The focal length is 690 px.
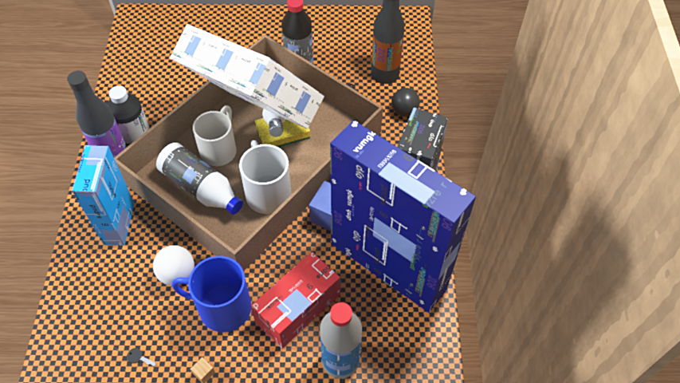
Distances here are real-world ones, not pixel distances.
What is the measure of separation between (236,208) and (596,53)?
667mm

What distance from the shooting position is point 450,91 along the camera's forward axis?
265.6cm

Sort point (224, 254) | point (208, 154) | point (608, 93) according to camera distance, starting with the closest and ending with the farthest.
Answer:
point (608, 93) < point (224, 254) < point (208, 154)

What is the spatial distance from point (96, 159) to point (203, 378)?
0.39 m

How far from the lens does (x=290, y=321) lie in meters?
1.08

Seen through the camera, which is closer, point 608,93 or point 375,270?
point 608,93

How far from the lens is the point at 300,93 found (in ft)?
3.90

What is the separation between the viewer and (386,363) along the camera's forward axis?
111.2cm

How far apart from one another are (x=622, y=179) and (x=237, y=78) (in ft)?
2.03

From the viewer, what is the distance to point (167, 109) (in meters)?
1.39

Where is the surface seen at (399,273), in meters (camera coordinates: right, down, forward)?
(0.097, 0.132, 1.124)

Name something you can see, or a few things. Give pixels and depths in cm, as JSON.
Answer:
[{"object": "bottle", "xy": [198, 178], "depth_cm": 122.8}, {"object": "mug", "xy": [265, 171], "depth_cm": 128.5}, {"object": "block", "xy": [202, 370], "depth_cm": 107.9}]

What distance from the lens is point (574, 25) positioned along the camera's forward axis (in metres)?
1.26

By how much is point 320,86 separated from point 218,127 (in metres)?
0.22

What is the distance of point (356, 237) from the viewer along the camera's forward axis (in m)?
1.14

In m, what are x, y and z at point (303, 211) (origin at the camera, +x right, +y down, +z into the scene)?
(-0.067, 0.037, 1.265)

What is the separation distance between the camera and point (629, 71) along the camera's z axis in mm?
1019
